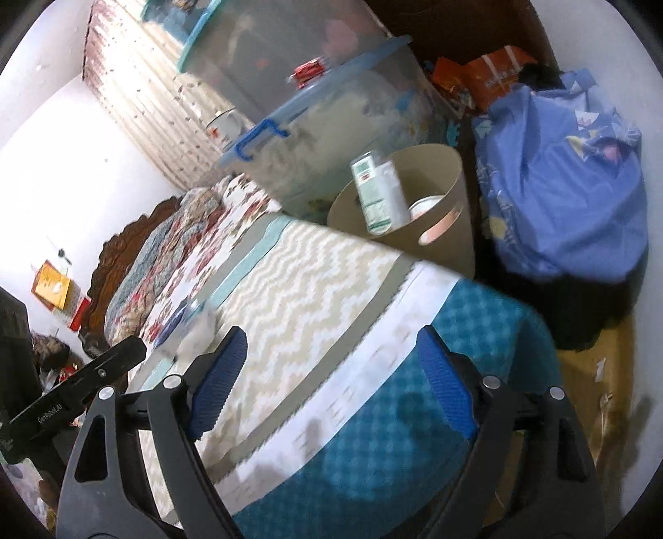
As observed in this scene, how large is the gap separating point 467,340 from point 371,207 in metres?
0.272

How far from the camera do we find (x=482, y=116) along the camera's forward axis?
0.549 meters

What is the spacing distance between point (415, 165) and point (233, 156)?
0.406 meters

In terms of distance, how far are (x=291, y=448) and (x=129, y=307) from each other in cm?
182.4

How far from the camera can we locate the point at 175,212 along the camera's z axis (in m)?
2.074

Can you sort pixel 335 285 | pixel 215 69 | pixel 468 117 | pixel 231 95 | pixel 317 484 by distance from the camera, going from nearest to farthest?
1. pixel 317 484
2. pixel 335 285
3. pixel 215 69
4. pixel 231 95
5. pixel 468 117

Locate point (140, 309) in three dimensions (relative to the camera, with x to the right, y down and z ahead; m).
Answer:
(-1.151, 0.256, 1.219)

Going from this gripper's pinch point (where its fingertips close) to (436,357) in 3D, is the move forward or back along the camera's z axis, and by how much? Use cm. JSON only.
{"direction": "back", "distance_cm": 3.7}

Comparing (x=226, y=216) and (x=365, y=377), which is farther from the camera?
(x=226, y=216)

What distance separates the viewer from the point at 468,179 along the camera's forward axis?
56.7cm

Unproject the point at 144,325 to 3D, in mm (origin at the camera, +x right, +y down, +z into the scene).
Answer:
(-1116, 353, 1203)

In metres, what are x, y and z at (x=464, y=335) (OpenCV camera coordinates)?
(0.085, 0.044, 0.144)

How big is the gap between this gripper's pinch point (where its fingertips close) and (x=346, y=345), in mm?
75

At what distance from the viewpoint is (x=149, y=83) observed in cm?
112.0

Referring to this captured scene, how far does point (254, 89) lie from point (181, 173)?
2.019 meters

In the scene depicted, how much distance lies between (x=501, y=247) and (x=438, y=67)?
2.849 ft

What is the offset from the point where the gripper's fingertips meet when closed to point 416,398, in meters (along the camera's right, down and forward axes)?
(0.052, 0.045, 0.007)

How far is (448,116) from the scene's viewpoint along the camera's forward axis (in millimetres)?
735

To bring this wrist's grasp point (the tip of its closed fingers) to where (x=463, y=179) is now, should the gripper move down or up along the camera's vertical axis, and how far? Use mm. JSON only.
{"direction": "up", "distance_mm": 144}

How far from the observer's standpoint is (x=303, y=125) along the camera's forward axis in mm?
410

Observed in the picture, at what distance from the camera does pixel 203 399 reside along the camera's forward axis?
0.068 meters

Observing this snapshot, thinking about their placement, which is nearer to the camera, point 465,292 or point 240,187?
point 465,292

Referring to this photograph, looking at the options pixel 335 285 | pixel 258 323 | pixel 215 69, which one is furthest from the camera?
pixel 215 69

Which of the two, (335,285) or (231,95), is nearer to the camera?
(335,285)

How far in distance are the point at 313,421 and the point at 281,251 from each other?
0.284m

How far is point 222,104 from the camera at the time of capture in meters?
1.166

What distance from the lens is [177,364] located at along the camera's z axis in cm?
37.6
